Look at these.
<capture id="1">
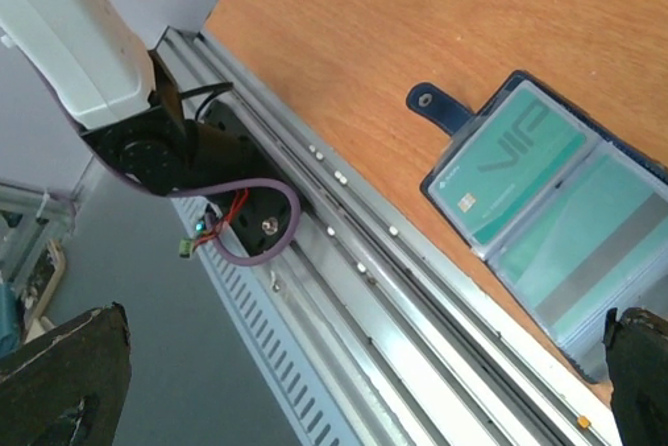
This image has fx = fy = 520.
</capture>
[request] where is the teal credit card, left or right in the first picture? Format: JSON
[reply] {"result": "right"}
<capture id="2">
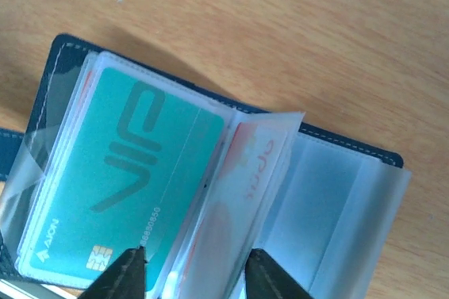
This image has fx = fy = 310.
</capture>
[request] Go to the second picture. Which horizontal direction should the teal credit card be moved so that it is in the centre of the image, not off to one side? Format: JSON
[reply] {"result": "right"}
